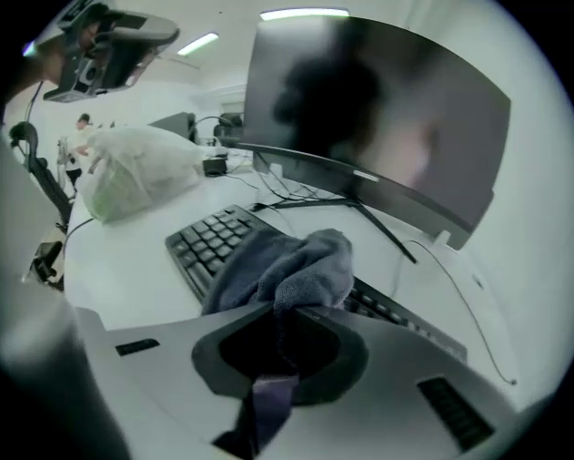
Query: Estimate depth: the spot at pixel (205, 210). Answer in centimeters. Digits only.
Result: 24.9
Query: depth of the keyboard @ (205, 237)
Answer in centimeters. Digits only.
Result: 16.7
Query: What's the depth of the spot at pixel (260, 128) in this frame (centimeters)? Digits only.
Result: 27.7
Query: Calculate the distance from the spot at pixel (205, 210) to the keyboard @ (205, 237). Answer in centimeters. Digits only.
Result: 11.0
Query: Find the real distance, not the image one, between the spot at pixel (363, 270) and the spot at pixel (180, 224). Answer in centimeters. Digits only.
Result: 31.5
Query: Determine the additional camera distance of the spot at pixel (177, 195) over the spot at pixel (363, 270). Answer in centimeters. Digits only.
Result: 9.1
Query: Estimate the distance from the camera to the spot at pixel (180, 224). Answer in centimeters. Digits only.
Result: 20.6
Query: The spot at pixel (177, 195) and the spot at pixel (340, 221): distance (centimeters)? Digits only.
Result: 39.6
